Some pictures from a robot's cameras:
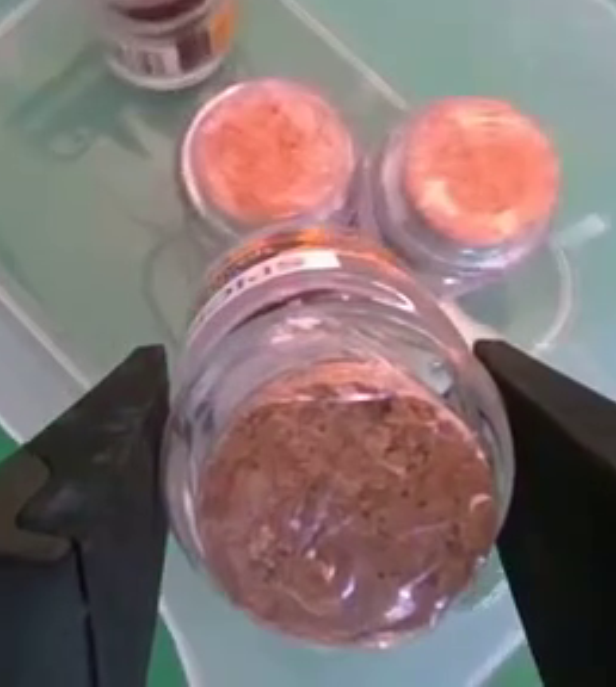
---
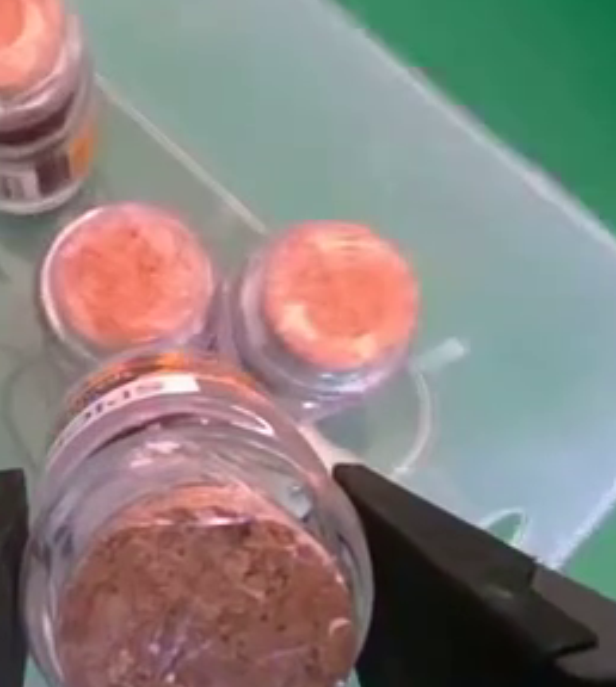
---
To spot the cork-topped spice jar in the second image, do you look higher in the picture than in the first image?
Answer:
no
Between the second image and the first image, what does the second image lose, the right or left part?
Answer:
left
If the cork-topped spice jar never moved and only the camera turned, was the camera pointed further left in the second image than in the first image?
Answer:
no
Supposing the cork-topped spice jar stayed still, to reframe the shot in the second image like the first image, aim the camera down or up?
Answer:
down
